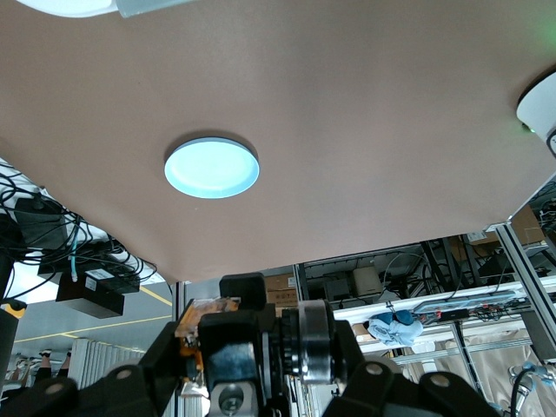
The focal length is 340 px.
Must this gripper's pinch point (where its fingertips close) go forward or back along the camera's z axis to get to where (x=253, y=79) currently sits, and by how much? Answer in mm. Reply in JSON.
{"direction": "forward", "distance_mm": 352}

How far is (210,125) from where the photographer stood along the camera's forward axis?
23.18 inches

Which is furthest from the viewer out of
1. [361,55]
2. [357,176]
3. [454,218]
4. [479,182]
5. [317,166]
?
[454,218]

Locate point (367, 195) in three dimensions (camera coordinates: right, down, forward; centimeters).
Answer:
(22.3, -3.6, 86.1)

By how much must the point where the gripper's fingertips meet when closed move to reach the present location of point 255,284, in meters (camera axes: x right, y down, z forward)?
(-0.001, -0.023, 0.002)

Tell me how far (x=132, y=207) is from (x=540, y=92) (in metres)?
0.850

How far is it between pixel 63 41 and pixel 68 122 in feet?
0.499

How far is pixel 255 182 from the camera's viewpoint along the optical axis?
0.754 m

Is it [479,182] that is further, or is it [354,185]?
[479,182]

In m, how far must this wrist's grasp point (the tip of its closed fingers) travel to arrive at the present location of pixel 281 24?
0.418

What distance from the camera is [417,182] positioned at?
0.835 m

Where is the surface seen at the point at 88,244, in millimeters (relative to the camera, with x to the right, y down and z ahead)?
(-515, 93, 897)

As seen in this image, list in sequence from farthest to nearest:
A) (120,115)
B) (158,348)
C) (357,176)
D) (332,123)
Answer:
(357,176), (332,123), (120,115), (158,348)

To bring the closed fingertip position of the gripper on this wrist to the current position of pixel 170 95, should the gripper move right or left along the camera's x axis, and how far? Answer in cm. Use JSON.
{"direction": "left", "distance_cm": 16.0}

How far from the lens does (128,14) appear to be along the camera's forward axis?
10.31 inches

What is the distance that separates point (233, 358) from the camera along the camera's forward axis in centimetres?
11.9

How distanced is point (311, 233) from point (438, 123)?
481 millimetres

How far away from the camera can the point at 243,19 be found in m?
0.434

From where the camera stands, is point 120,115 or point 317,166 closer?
point 120,115

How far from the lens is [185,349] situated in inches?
5.38

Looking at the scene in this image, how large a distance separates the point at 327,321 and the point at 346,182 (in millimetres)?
682

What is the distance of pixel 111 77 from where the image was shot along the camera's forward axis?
1.587ft

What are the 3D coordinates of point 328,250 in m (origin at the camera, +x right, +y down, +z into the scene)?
(0.166, 0.138, 1.142)

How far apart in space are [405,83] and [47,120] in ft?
1.931

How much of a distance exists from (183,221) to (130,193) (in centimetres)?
16.7

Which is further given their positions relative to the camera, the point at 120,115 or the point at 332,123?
the point at 332,123

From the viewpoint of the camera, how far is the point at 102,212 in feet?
2.578
